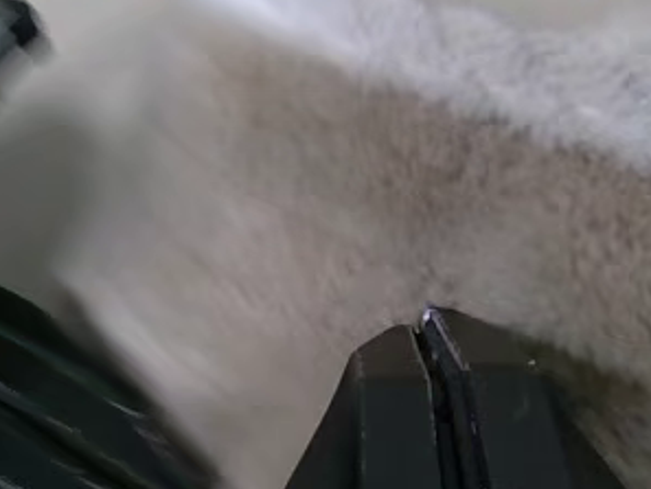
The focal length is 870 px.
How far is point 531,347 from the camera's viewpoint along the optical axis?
0.286 ft

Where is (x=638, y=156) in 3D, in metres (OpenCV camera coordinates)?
(0.032, -0.009, 0.087)

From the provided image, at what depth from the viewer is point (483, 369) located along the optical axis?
74 mm

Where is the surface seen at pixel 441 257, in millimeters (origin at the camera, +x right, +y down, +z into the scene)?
(13, 2, 97)

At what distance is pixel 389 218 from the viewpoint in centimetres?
10.3

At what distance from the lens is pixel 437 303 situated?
9.5 centimetres

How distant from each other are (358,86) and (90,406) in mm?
52

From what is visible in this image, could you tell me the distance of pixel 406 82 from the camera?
4.16 inches

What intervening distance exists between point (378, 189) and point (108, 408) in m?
0.043

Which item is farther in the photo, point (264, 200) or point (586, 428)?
point (264, 200)

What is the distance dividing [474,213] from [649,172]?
0.019 meters

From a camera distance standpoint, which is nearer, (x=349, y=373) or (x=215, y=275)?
(x=349, y=373)

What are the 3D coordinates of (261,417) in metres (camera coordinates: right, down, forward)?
(-0.008, 0.022, 0.108)

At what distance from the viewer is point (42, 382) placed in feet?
0.362

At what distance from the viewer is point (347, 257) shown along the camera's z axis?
0.105 metres

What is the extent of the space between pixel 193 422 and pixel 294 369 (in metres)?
0.018

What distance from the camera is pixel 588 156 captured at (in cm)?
9.0

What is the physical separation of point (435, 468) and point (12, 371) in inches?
2.64

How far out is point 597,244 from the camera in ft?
0.285
